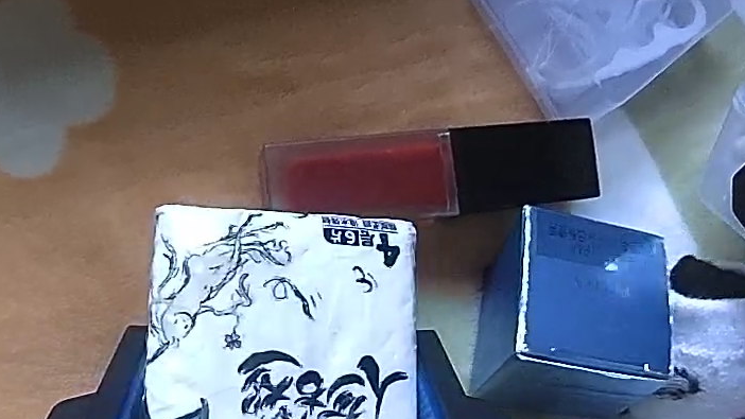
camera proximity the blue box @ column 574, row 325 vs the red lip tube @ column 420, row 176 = blue box
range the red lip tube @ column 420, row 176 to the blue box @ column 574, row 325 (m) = 0.044
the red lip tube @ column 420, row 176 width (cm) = 1.8
